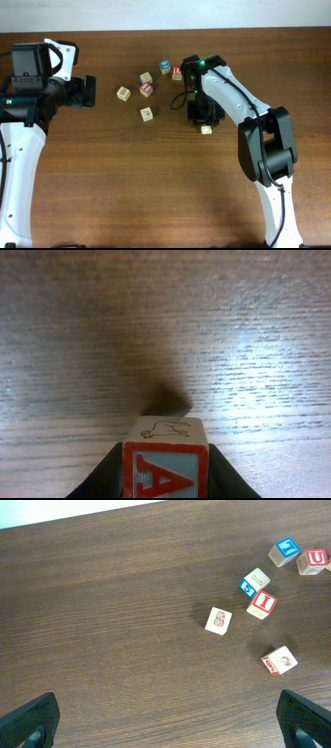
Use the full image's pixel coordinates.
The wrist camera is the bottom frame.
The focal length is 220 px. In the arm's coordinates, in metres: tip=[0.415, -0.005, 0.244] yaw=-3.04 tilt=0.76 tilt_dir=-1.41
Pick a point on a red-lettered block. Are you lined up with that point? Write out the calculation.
Red-lettered block: pixel (262, 604)
Where the gripper would land if it went straight down: (177, 697)
Gap right in the picture ≈ 0.129 m
Gap up in the picture ≈ 0.136 m
Picture right, in the arm's axes = (cos(yaw), sin(yaw)) = (cos(-3.04), sin(-3.04)) = (-0.995, -0.101)
Picture up, in the arm's axes = (-sin(yaw), cos(yaw)) = (0.101, -0.995)
Move = gap right × picture right + gap up × picture up = 0.129 × (-0.995, -0.101) + 0.136 × (0.101, -0.995) = (-0.115, -0.148) m
Goal = tip + move = (0.415, -0.005) + (-0.115, -0.148) = (0.300, -0.153) m
Distance to move = √((-0.115)² + (-0.148)²) = 0.187 m
Lined up (within 0.02 m)? 0.187 ≥ 0.02, so no
